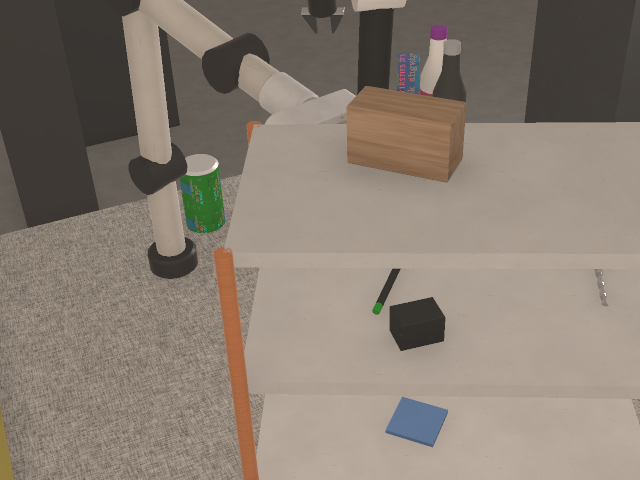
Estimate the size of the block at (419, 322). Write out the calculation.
True size ≈ 5.3 cm
Opposite edges: (389, 329), (445, 317)
Apparent size = sqrt((445 - 389)^2 + (329 - 317)^2) = 57 px
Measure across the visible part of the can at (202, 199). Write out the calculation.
True size ≈ 13.3 cm
Opposite edges: (197, 154), (206, 233)
Apparent size = sqrt((206 - 197)^2 + (233 - 154)^2) = 80 px
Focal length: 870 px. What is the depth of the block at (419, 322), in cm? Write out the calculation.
Depth = focal length * true size / apparent size = 870 * 5.3 / 57 = 80.9 cm
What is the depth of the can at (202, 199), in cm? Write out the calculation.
Depth = focal length * true size / apparent size = 870 * 13.3 / 80 = 144.6 cm
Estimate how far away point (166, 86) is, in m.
3.14
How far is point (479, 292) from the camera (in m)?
0.85
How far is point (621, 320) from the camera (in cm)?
81.3
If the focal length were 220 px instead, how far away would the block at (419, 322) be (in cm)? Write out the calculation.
Depth = focal length * true size / apparent size = 220 * 5.3 / 57 = 20.5 cm
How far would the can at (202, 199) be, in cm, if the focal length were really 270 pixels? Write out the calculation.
Depth = focal length * true size / apparent size = 270 * 13.3 / 80 = 44.9 cm
